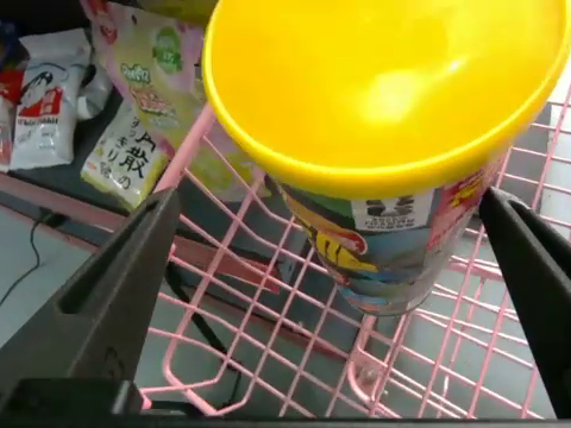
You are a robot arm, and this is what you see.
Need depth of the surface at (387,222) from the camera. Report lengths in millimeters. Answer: 87 millimeters
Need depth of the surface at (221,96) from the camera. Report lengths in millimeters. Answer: 78 millimeters
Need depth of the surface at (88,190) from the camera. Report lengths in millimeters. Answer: 536 millimeters
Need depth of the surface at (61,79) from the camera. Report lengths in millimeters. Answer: 590 millimeters
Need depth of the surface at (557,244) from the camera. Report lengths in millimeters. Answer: 92 millimeters
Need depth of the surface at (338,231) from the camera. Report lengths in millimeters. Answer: 98 millimeters
